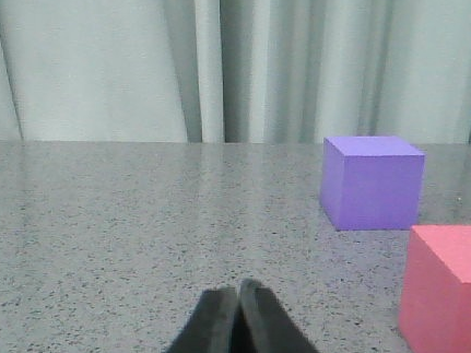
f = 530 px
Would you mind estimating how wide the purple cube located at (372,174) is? Best guess: 8.0 centimeters.
